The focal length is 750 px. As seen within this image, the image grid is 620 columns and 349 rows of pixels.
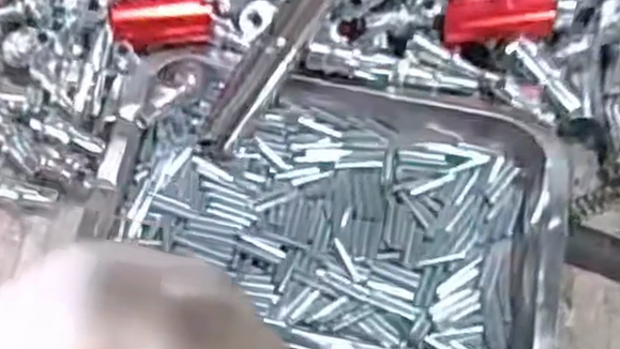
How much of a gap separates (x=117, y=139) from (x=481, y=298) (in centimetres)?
22.6

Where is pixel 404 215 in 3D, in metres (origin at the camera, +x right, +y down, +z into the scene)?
(0.054, 0.025, 0.460)

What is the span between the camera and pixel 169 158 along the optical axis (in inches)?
17.88

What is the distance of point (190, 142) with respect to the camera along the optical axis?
461mm

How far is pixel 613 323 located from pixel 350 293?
0.481 feet

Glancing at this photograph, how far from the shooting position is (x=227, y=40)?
0.471 metres

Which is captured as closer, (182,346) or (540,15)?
(182,346)

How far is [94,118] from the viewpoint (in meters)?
0.458

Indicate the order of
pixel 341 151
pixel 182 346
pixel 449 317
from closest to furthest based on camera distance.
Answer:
pixel 182 346
pixel 449 317
pixel 341 151

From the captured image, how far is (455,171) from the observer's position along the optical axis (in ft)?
1.574

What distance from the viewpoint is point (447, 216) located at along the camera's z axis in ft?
1.524

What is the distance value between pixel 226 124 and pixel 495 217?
16.6cm

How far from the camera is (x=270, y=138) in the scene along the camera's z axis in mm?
468

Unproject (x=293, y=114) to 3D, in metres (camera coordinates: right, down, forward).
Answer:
(-0.011, -0.037, 0.478)

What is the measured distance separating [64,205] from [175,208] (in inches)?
2.56

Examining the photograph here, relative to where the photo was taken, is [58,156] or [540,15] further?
[540,15]

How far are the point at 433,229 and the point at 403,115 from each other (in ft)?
0.247

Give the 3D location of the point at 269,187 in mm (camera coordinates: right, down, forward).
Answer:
(-25, 8, 455)

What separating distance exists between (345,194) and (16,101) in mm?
210

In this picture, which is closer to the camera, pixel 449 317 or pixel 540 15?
pixel 449 317

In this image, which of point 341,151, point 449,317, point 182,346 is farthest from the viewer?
point 341,151

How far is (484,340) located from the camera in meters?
0.425

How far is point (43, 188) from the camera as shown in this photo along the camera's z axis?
0.436m
